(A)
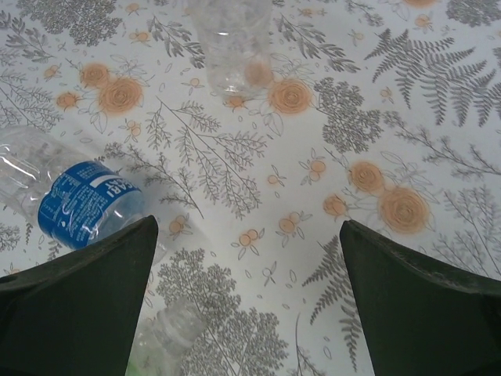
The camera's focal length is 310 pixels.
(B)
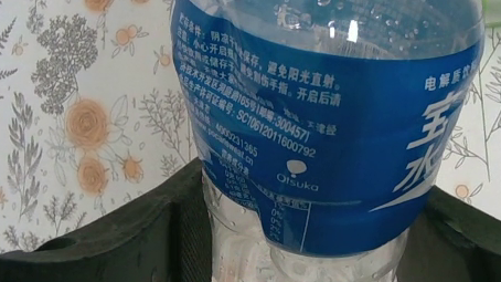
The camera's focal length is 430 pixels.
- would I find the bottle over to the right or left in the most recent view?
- Right
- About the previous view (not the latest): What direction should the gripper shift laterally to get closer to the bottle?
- Left
